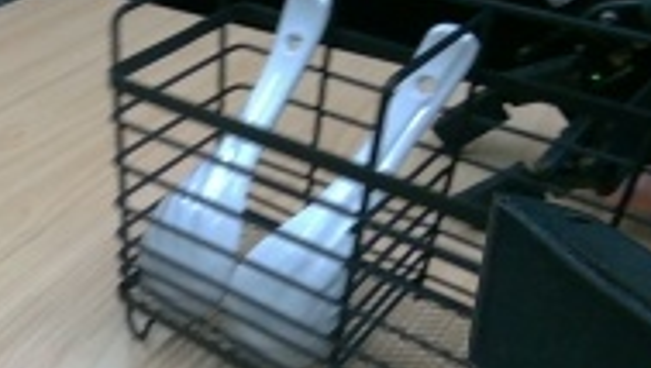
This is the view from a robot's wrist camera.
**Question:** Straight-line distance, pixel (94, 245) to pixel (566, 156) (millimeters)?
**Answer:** Best guess: 229 millimeters.

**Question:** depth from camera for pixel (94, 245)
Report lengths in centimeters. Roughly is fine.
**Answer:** Around 37 centimeters.

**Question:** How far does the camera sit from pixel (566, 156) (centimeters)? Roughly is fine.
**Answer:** Roughly 38 centimeters from the viewpoint.

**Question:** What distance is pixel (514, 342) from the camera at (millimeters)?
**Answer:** Somewhere near 103 millimeters.

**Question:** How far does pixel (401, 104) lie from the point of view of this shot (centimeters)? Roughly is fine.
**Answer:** 27 centimeters, roughly.

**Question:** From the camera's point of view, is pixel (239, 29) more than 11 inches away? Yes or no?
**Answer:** yes

